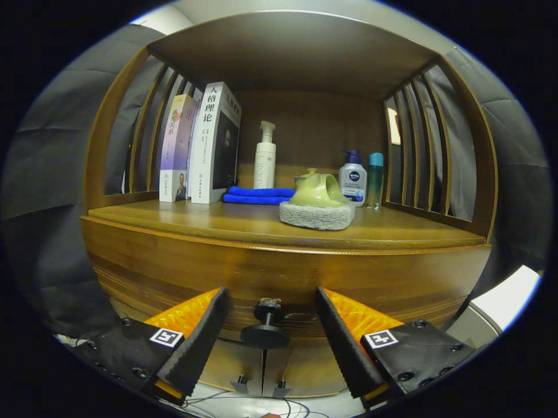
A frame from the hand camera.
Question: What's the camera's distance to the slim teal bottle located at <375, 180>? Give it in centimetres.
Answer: Depth: 38 cm.

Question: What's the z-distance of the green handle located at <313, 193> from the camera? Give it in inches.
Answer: Estimated at 7 in.

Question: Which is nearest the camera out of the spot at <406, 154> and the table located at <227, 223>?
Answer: It looks like the table located at <227, 223> is nearer.

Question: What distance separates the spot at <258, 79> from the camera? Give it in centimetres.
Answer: Maybe 39 cm.

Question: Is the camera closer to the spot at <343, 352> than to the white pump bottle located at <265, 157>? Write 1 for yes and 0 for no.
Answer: 1

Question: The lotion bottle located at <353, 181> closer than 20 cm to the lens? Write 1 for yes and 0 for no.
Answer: 0

